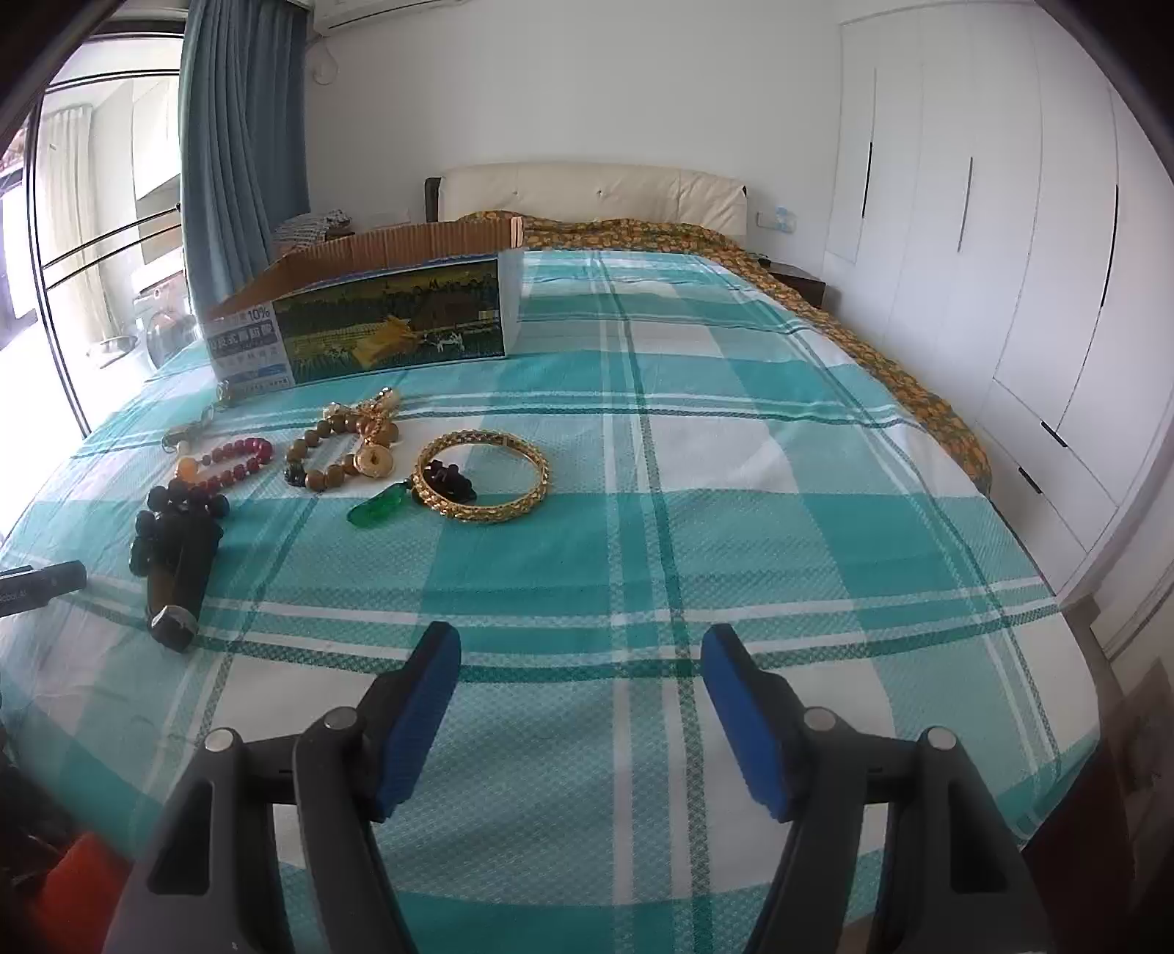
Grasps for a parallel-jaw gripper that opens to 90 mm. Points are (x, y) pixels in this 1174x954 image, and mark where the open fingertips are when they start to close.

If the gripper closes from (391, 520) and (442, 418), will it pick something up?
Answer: No

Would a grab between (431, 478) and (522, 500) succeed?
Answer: No

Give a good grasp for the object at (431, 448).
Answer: [[442, 539], [493, 427]]

